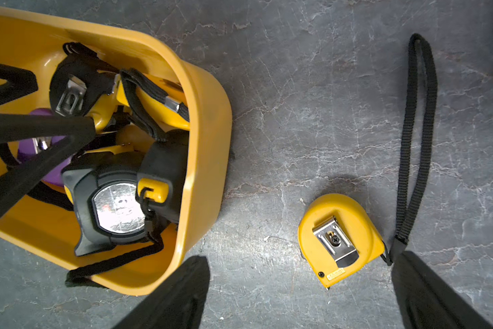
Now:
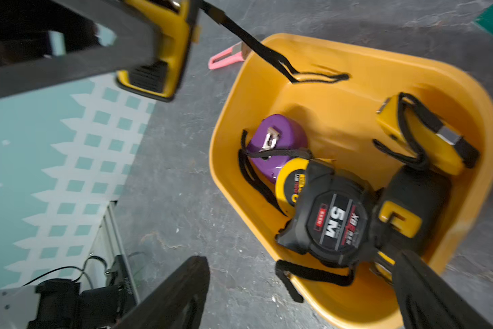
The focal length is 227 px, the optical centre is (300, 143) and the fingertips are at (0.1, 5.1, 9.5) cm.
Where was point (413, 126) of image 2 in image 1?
[145, 101]
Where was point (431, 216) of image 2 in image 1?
[179, 176]
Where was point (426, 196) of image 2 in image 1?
[172, 159]
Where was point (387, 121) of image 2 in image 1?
[123, 101]
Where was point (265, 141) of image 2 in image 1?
[35, 147]
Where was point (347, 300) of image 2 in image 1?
[154, 266]
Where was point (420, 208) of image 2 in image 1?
[167, 173]
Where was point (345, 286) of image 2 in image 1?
[158, 252]
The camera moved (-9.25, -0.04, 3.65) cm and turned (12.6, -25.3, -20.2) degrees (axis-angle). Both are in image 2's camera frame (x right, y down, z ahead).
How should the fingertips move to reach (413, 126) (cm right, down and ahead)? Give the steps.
Match in image 1: (145, 101)
Lens distortion: small
Corrected for the turn = (145, 101) rotated by (-12.6, 25.3, 20.2) degrees = (276, 128)
Parallax in x = 276 − 413 = -137 px
Pixels from centre = 276 − 300 = -24 px
Depth = (focal length × move right − pixels from centre × move ahead) ÷ parallax = (227 × (-9.25) − (-24) × 3.65) ÷ (-137) = (-2099.75 − (-87.6)) ÷ (-137) = -2012.15 ÷ (-137) = 14.7 cm
Right of the camera = (x − centre x) × depth ÷ focal length = (413 − 300) × 14.7 ÷ 227 = 7.3 cm
Down from the camera = (y − centre y) × depth ÷ focal length = (126 − 143) × 14.7 ÷ 227 = -1.1 cm
From the fingertips = (right, down, depth) − fingertips = (7.3, -1.1, 14.7) − (0.1, 5.1, 9.5) = (7.2, -6.2, 5.2) cm
Between the fingers? no
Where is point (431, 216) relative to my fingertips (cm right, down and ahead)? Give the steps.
Match in image 1: (179, 176)
Lens distortion: small
Corrected for the turn = (179, 176) rotated by (-12.6, 25.3, 20.2) degrees = (274, 197)
Parallax in x = 274 − 431 = -157 px
Pixels from centre = 274 − 300 = -26 px
Depth = (focal length × move right − pixels from centre × move ahead) ÷ parallax = (227 × (-9.25) − (-26) × 3.65) ÷ (-157) = (-2099.75 − (-94.9)) ÷ (-157) = -2004.85 ÷ (-157) = 12.8 cm
Right of the camera ≈ 7.4 cm
Down from the camera ≈ 3.8 cm
From the fingertips = (right, down, depth) − fingertips = (7.4, 3.8, 12.8) − (0.1, 5.1, 9.5) = (7.3, -1.3, 3.3) cm
Between the fingers? no
